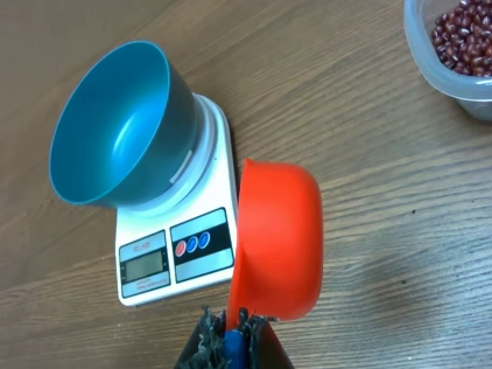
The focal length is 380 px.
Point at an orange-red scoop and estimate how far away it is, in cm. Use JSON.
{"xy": [278, 273], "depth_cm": 12.2}
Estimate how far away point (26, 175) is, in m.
0.643
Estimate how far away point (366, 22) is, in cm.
35.6
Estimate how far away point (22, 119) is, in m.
0.734
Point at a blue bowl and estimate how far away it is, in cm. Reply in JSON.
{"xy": [125, 134], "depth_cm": 42.9}
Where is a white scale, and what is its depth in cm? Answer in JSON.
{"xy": [176, 230], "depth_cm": 37.0}
